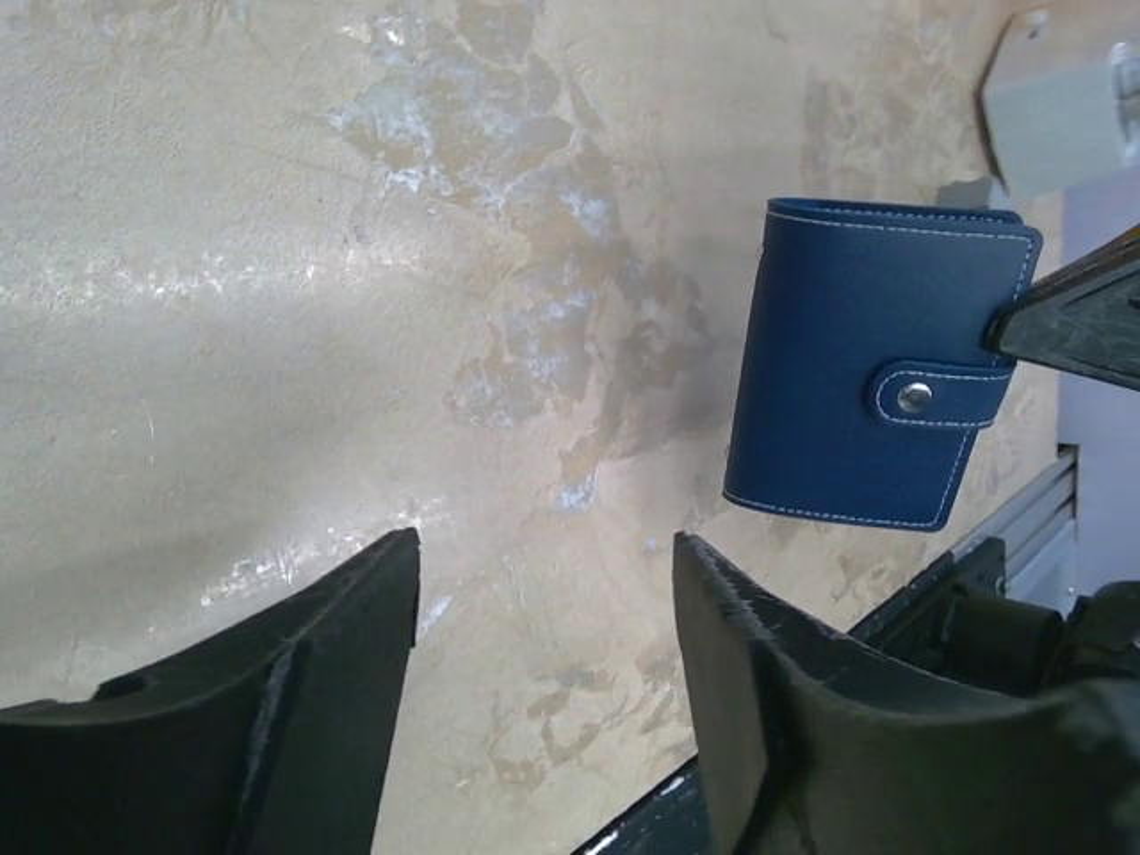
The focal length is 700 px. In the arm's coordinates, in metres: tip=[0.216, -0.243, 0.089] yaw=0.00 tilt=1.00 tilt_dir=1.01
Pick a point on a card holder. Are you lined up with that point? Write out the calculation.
Card holder: pixel (873, 383)
Spot straight below the gripper: (387, 504)
Gap right in the image ≈ 0.112 m
Gap up in the image ≈ 0.036 m
Image right, in the arm's axes = (cos(yaw), sin(yaw)) = (cos(0.00), sin(0.00)) = (1.000, 0.000)
Image up, in the arm's axes = (-sin(yaw), cos(yaw)) = (0.000, 1.000)
Move = gap right × image right + gap up × image up = 0.112 × (1.000, 0.000) + 0.036 × (0.000, 1.000) = (0.112, 0.036) m
New position = tip + move = (0.216, -0.243) + (0.112, 0.036) = (0.328, -0.207) m
Distance to move = √(0.112² + 0.036²) = 0.118 m
Lined up (within 0.02 m)? 0.118 ≥ 0.02, so no
